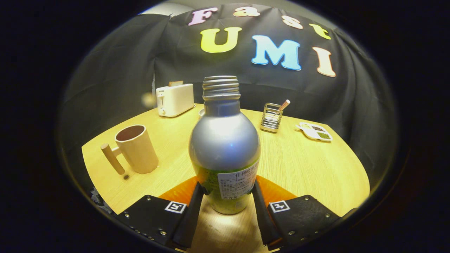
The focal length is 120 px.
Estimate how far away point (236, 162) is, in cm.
7.5
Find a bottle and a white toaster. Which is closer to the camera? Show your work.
Bottle: pixel (224, 142), depth ≈ 7.4 cm
White toaster: pixel (174, 96), depth ≈ 47.0 cm
Compare the depths: 7.4 < 47.0
Closer: bottle
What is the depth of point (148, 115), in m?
0.551
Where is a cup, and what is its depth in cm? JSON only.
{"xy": [135, 147], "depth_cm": 16.4}
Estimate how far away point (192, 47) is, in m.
0.636
